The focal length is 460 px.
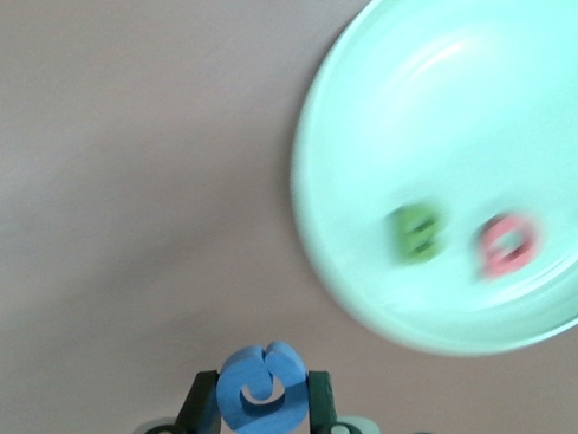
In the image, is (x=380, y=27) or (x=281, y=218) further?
(x=281, y=218)

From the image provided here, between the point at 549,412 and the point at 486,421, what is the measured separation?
0.135 feet

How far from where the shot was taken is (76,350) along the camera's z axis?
0.849 feet

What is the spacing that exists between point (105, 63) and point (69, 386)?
0.183 metres

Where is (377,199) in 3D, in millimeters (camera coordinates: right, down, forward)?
(47, -9, 242)

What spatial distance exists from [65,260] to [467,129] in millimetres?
223

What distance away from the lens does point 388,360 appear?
0.887 feet

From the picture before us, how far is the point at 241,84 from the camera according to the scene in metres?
0.228

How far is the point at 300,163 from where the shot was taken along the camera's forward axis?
0.210 meters

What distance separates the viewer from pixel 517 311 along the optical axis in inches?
9.99

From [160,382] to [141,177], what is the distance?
12.1 cm

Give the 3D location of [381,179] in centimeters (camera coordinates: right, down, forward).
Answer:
(4.8, -2.0, 23.9)

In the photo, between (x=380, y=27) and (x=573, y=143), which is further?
(x=573, y=143)

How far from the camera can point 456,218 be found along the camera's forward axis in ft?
0.811

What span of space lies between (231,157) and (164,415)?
6.33 inches

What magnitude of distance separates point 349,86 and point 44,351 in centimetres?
22.2

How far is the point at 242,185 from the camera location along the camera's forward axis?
9.46 inches

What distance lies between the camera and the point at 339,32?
22.5cm

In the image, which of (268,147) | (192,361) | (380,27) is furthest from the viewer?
(192,361)

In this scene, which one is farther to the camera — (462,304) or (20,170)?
(462,304)

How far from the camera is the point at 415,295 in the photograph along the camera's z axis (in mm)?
253

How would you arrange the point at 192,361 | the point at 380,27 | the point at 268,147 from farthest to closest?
the point at 192,361 → the point at 268,147 → the point at 380,27

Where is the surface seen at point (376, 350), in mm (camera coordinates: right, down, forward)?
(52, 79, 268)
